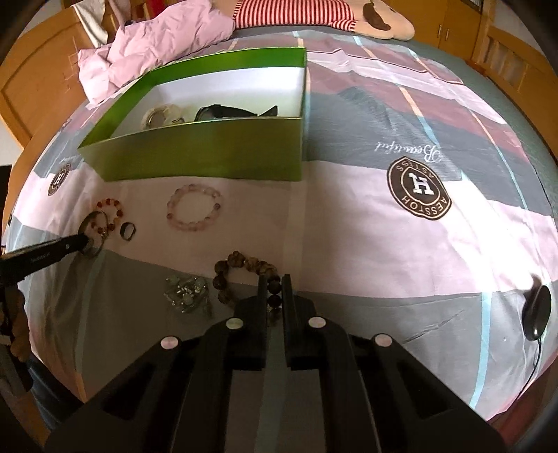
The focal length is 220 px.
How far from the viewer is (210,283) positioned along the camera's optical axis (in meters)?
0.161

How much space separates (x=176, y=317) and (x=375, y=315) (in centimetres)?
15.5

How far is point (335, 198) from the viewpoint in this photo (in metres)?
0.189

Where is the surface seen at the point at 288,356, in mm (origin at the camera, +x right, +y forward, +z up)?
(5, 65, -45)

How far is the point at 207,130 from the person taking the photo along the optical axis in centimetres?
15.2

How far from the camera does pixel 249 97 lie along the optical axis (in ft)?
0.922

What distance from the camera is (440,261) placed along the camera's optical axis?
152 millimetres

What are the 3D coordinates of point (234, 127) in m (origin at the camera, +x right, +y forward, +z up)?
(-0.031, 0.148, 0.076)

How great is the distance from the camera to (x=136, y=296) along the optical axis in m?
0.157

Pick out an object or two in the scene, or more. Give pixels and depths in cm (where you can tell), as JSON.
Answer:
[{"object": "black strap", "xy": [227, 111], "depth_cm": 24.0}, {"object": "dark brown bead bracelet", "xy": [241, 264]}, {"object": "open green box", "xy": [209, 153], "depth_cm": 17.7}]

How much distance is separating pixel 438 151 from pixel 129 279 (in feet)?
1.171

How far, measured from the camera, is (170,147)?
0.171 m

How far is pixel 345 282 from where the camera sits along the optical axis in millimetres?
155

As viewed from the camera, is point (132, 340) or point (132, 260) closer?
point (132, 340)

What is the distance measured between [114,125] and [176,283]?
25.8 cm

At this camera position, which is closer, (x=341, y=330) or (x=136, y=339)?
(x=341, y=330)

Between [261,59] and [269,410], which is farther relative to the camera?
[261,59]

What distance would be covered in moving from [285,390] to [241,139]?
0.193 m
